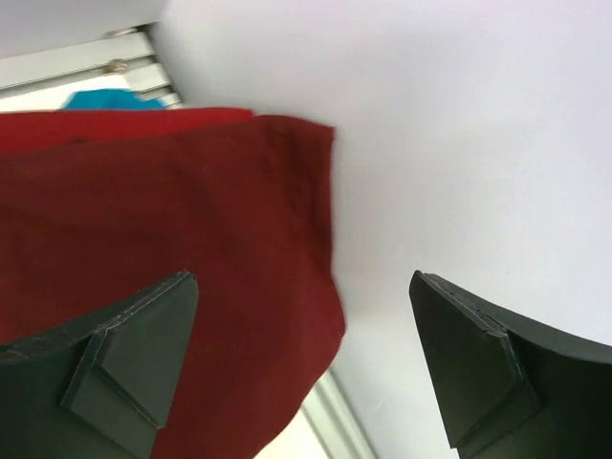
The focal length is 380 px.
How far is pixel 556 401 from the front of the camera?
6.6 cm

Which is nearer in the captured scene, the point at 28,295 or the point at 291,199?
the point at 28,295

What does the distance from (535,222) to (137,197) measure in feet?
0.74

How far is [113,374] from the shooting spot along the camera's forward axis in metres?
0.09

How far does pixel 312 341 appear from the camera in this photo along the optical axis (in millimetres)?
313

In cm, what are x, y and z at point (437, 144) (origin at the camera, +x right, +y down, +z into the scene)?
(7.9, -4.9, 22.2)

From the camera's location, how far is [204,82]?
351 millimetres

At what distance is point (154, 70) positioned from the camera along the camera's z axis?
0.35 metres

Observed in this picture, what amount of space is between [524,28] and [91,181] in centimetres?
22.6

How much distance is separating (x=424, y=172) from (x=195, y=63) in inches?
9.38

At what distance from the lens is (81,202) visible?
0.648 ft

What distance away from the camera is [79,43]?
0.985 ft

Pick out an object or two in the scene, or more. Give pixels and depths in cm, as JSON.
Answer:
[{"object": "purple side wall", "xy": [459, 143], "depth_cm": 21.3}, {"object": "maroon shirt", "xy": [183, 230], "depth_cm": 23.7}]

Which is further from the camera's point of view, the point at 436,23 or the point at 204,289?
the point at 204,289

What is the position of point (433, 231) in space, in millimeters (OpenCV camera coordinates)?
(88, 2, 256)

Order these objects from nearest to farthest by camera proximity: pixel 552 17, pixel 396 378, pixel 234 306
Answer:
pixel 552 17
pixel 234 306
pixel 396 378

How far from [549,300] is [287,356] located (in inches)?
7.02

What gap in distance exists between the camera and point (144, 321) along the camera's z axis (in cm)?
10.3
